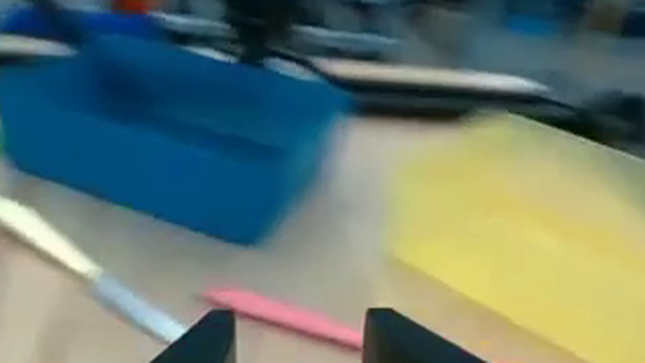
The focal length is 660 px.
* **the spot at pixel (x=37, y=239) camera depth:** 420mm.
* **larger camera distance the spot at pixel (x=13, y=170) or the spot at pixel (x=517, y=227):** The spot at pixel (x=13, y=170).
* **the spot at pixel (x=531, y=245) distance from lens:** 425mm.
